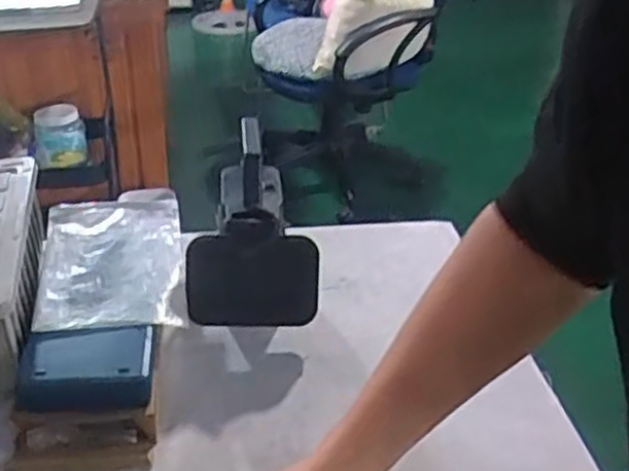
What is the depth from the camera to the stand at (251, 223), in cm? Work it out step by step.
Opposite edges: (253, 117), (252, 327)
Physical span across the line of sight: about 22.0 cm
Span in the image = sqrt((253 - 252)^2 + (327 - 117)^2) = 210 px
Focal length: about 770 px
Distance from the camera = focal length * physical span / span in the image = 770 * 22.0 / 210 = 80.7 cm
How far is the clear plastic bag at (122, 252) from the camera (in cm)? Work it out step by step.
Opposite edges: (40, 261), (184, 260)
Physical span across the line of sight: about 15.3 cm
Span in the image = sqrt((184 - 40)^2 + (261 - 260)^2) = 144 px
Distance from the camera = focal length * physical span / span in the image = 770 * 15.3 / 144 = 81.8 cm
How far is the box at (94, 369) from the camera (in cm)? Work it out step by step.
Opposite edges: (16, 377), (153, 368)
Physical span across the line of sight: about 12.5 cm
Span in the image = sqrt((153 - 16)^2 + (377 - 368)^2) = 137 px
Distance from the camera = focal length * physical span / span in the image = 770 * 12.5 / 137 = 70.3 cm
